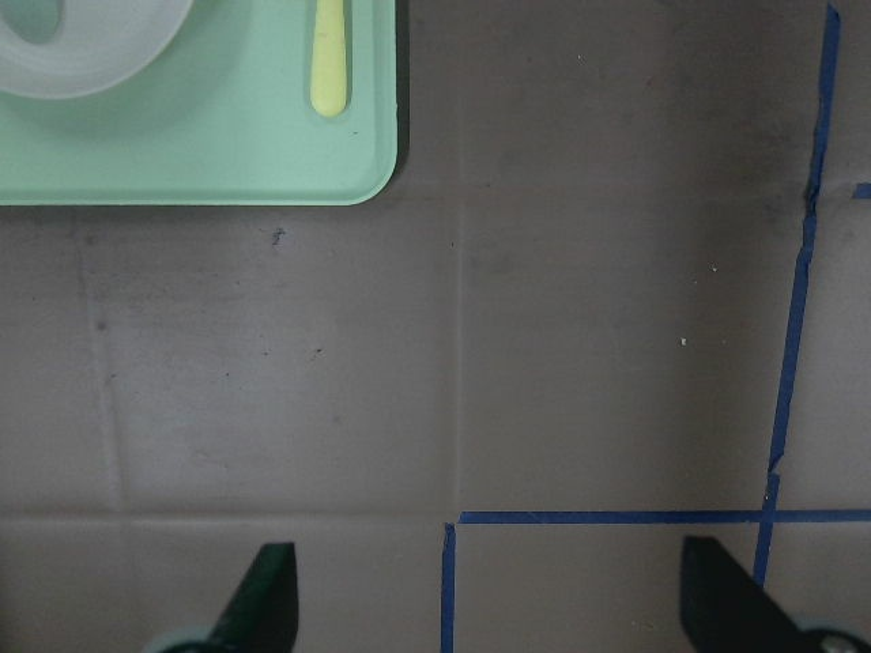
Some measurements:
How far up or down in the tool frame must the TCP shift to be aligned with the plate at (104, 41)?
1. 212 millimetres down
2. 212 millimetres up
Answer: 2.
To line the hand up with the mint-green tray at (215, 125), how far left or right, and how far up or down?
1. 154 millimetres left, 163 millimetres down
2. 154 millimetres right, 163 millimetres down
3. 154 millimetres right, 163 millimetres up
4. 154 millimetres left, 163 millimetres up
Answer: 4.
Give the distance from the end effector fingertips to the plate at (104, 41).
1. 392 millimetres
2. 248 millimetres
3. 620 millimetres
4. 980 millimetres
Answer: 1.
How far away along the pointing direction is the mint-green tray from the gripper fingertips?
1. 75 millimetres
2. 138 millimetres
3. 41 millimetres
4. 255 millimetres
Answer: 4.
